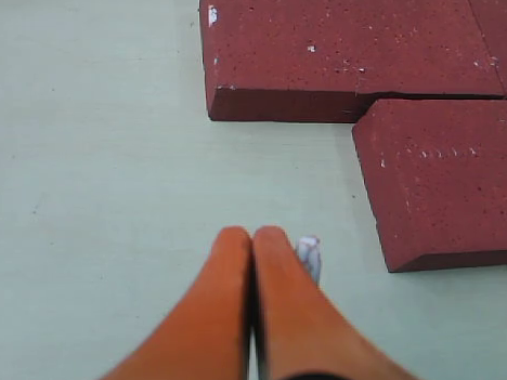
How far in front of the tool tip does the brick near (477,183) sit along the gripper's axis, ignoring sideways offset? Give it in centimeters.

approximately 24.6 centimeters

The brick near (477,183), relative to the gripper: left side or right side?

right

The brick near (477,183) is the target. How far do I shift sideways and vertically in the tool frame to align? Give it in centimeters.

right by 16.5 centimeters, down by 10.1 centimeters

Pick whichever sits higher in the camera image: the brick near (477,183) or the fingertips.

the brick near (477,183)

